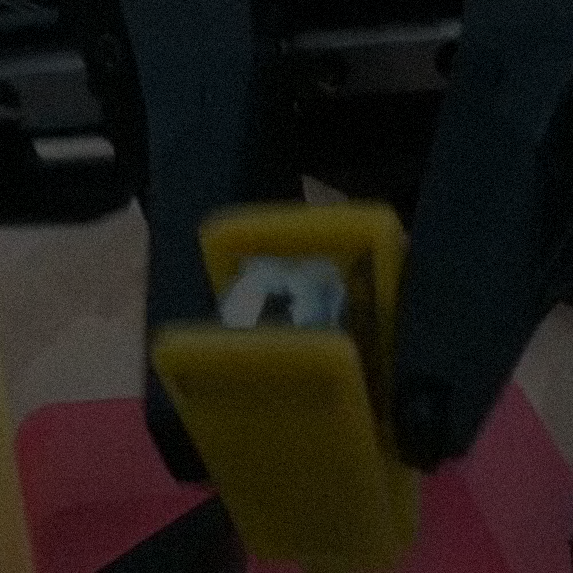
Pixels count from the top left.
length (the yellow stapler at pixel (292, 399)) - 35 mm
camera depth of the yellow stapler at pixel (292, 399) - 59 mm
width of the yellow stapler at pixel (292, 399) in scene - 19 mm
